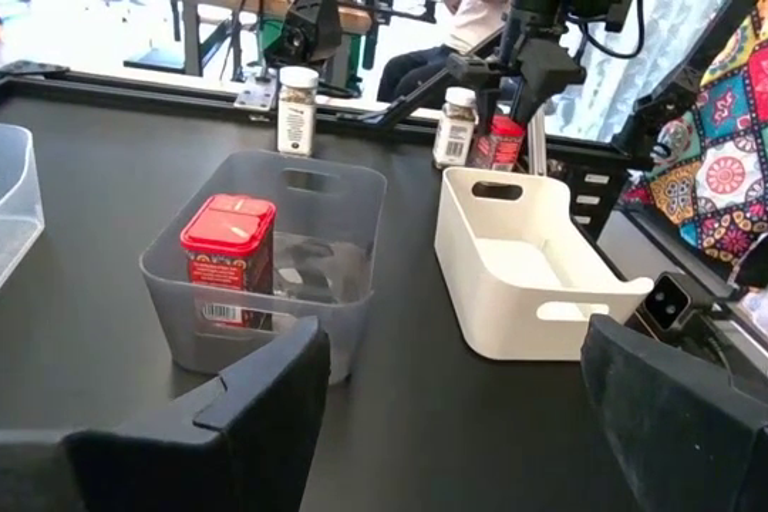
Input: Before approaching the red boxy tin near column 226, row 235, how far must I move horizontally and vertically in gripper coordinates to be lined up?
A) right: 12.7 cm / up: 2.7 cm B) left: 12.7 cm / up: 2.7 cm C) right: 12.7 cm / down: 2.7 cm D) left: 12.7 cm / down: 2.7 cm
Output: D) left: 12.7 cm / down: 2.7 cm
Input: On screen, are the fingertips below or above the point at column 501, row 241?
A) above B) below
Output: B) below
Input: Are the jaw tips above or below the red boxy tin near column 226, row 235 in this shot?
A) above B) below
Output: B) below
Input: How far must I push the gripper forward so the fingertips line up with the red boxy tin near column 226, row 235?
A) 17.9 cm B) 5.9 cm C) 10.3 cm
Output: A) 17.9 cm
